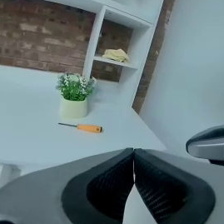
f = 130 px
Could you estimate how far the screwdriver seen at x=81, y=127 is from the camera?
A: 11.0 in B: 19.5 in C: 6.2 in
B
Give me the depth of pixel x=140, y=54.
A: 13.5 in B: 25.6 in
B
is pixel x=175, y=102 behind pixel x=206, y=37 depth-wise
A: No B: Yes
B
Depth of pixel x=145, y=98 minus depth of pixel x=198, y=150?
A: 59.0 in B: 132.3 in C: 88.3 in D: 39.4 in
D
Verify: pixel x=196, y=144 has smaller depth from the camera than pixel x=37, y=37.
A: No B: Yes
B
If you measured straight from the screwdriver seen at x=81, y=127 to pixel x=206, y=37 with a ruler, what would you get?
A: 19.6 in B: 33.3 in
B
